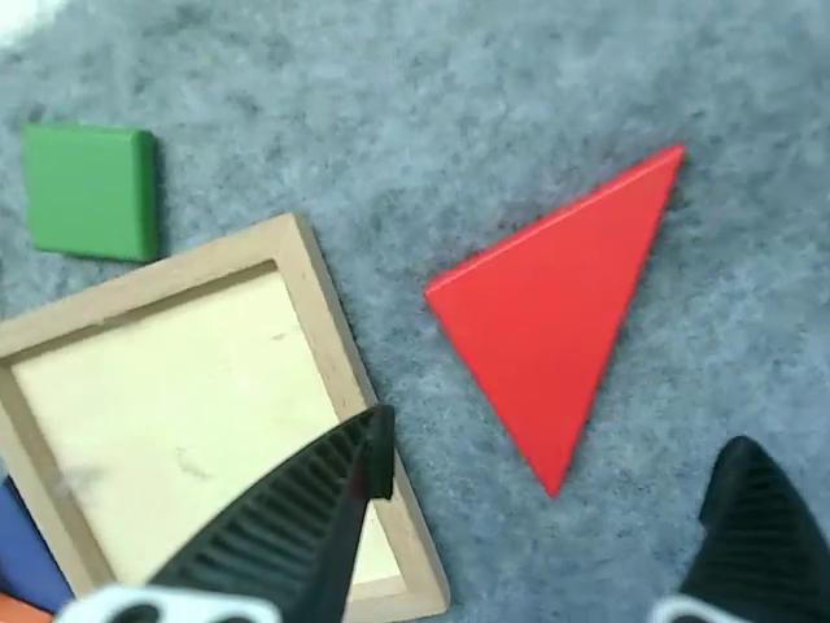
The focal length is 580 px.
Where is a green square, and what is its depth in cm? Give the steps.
Pixel: (91, 175)
Edges: (91, 127), (91, 256)
Span in the image = 256 - 127 = 129 px
True span ≈ 3.5 cm
Distance from the camera = focal length * true span / span in the image = 580 * 3.5 / 129 = 15.7 cm
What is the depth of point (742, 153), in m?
0.137
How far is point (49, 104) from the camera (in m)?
0.170
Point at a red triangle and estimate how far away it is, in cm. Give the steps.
Pixel: (532, 312)
Edges: (463, 263), (620, 322)
Span in the image = sqrt((620 - 463)^2 + (322 - 263)^2) = 168 px
True span ≈ 4.1 cm
Distance from the camera = focal length * true span / span in the image = 580 * 4.1 / 168 = 14.2 cm
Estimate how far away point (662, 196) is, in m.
0.136
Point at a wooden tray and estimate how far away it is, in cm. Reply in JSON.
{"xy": [157, 388], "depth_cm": 17.9}
